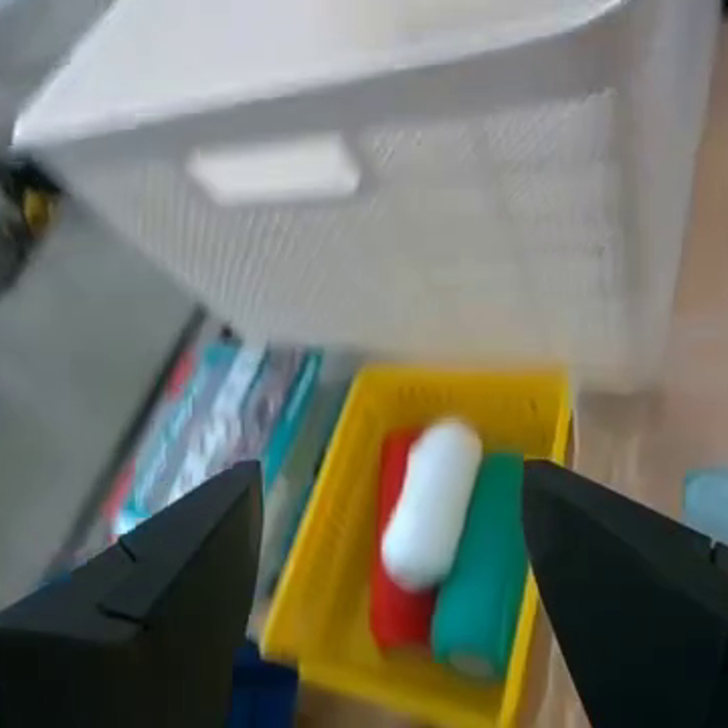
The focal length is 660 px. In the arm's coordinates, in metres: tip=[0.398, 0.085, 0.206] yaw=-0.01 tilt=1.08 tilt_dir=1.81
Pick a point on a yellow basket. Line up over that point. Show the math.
Yellow basket: pixel (512, 405)
Going straight down, the gripper lands at: (596, 724)
Gap right in the picture ≈ -0.002 m
Gap up in the picture ≈ 0.134 m
Picture right, in the arm's axes = (cos(yaw), sin(yaw)) = (cos(-0.01), sin(-0.01)) = (1.000, -0.010)
Picture up, in the arm's axes = (-sin(yaw), cos(yaw)) = (0.010, 1.000)
Move = gap right · picture right + gap up · picture up = -0.002 · (1.000, -0.010) + 0.134 · (0.010, 1.000) = (-0.001, 0.134) m
Target = tip + move = (0.398, 0.085) + (-0.001, 0.134) = (0.397, 0.219) m
Length of the move = √((-0.001)² + 0.134²) = 0.134 m
Lined up before moving (within 0.02 m)? 0.134 ≥ 0.02, so no
